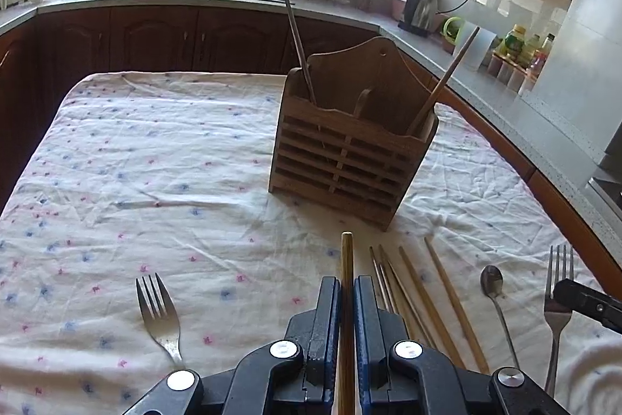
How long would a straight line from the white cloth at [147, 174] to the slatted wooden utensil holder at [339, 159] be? 21.6 cm
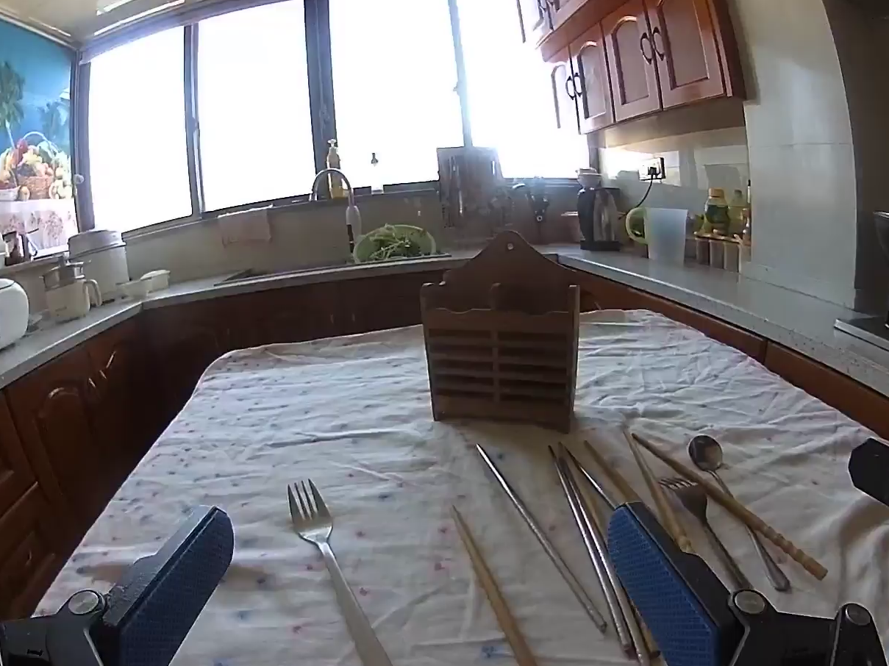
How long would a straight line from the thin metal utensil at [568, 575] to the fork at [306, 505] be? 19.6 cm
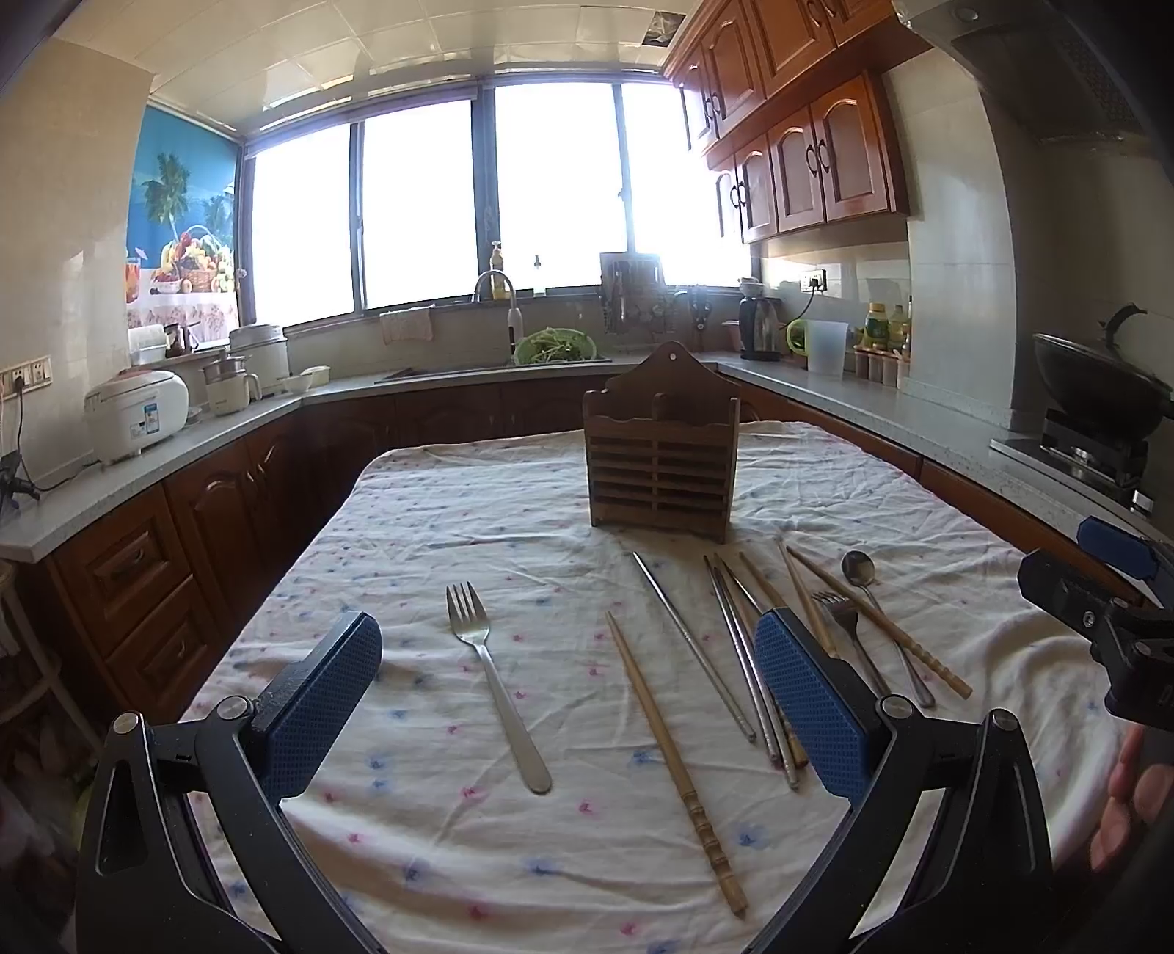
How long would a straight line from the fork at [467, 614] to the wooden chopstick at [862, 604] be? 31.4 cm
